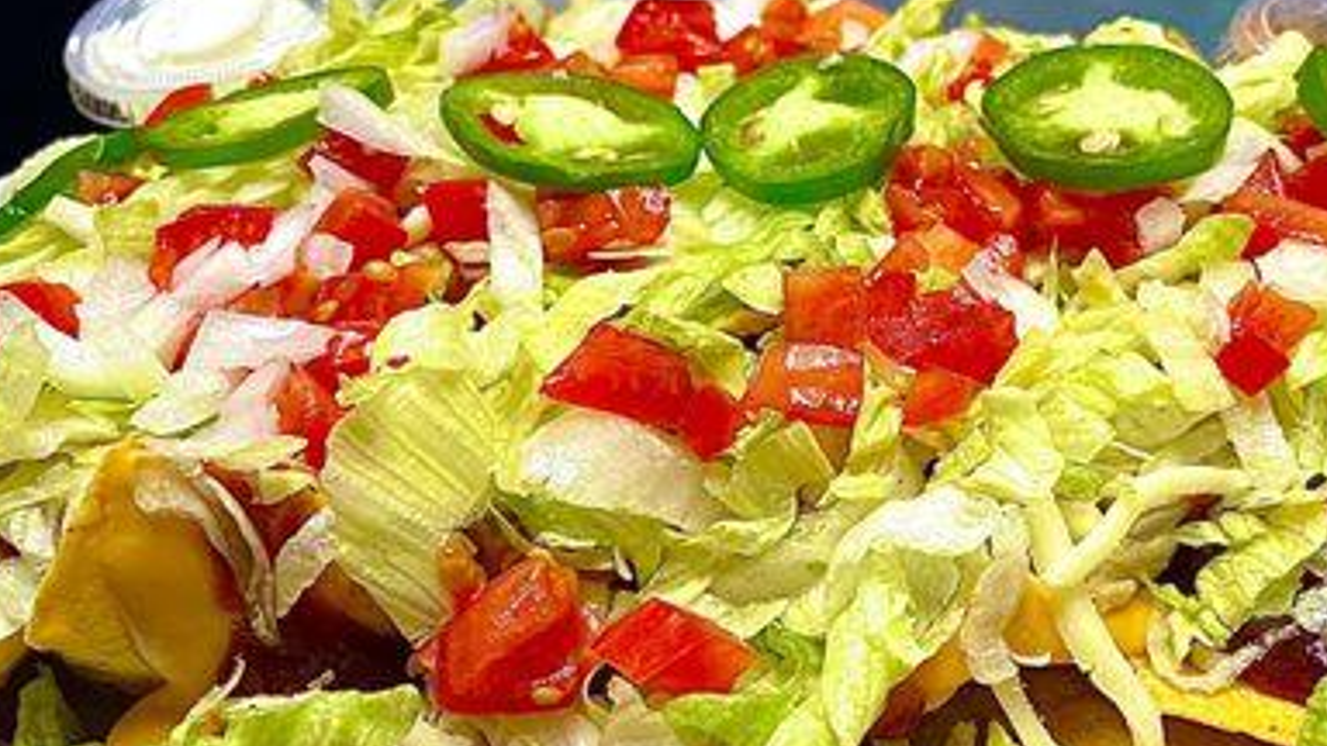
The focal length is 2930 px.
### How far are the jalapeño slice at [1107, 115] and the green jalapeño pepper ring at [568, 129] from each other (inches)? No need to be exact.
Roughly 3 in.

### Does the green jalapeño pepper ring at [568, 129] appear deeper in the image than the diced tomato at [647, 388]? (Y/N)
Y

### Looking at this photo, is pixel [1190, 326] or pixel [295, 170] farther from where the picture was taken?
Pixel [295, 170] is further.

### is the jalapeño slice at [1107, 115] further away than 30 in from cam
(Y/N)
N

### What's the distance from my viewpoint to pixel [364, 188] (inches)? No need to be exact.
Pixel [364, 188] sits about 18 in away.

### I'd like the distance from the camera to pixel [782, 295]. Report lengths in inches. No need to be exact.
16 in from the camera.

